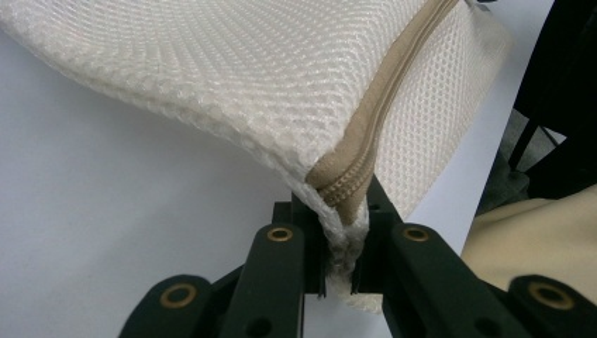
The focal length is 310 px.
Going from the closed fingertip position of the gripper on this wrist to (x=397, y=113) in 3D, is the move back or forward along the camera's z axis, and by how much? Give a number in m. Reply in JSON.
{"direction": "forward", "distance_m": 0.031}

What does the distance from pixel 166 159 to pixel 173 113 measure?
0.04 m

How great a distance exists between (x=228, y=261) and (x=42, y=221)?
58 millimetres

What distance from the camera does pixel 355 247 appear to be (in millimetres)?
77

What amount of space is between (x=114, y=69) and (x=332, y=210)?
2.69 inches

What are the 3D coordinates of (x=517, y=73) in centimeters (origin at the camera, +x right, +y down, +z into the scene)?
(17.2, -7.5, 23.9)

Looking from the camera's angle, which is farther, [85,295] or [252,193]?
[252,193]

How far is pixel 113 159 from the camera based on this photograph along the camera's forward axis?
0.356 feet

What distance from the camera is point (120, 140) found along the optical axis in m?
0.11

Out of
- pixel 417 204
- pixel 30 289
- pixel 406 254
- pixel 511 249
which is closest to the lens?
pixel 406 254

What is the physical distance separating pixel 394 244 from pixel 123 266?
82 mm

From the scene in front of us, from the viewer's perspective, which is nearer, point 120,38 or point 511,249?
point 120,38

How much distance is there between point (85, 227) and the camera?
3.78 inches

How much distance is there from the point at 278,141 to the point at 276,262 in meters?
0.03

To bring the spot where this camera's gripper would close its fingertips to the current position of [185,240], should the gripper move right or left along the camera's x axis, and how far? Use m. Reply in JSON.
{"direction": "left", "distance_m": 0.048}

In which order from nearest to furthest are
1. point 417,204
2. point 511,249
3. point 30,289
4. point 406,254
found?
1. point 406,254
2. point 30,289
3. point 417,204
4. point 511,249

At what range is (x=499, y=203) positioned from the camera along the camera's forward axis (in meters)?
0.26

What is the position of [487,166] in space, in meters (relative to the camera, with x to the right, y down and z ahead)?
(0.109, -0.001, 0.176)

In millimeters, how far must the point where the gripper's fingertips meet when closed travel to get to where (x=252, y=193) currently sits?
27

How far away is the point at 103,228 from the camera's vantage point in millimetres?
98

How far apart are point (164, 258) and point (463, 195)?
0.14 metres

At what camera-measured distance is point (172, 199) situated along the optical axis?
0.11m

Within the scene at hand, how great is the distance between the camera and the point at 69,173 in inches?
4.00

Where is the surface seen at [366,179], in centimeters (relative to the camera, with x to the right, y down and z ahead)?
(1.7, 0.3, 7.8)

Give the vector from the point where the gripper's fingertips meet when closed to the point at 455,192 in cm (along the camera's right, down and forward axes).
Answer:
(7.2, 0.4, 4.4)

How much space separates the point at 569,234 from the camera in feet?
0.64

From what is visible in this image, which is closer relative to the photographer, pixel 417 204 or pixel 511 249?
pixel 417 204
